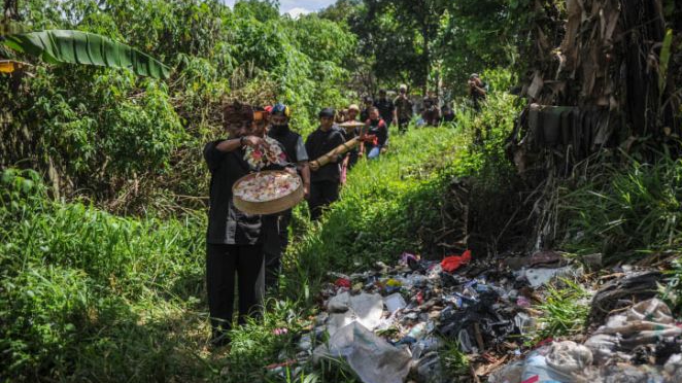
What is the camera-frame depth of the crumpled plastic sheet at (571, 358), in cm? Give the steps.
Edges: (546, 354), (589, 373)
Physical size across the view: about 24.2 cm
Size in the image = sqrt((589 - 546)^2 + (373 - 354)^2) = 47 px
Focal length: about 570 px
Depth = focal length * physical size / size in the image = 570 * 24.2 / 47 = 293.5 cm
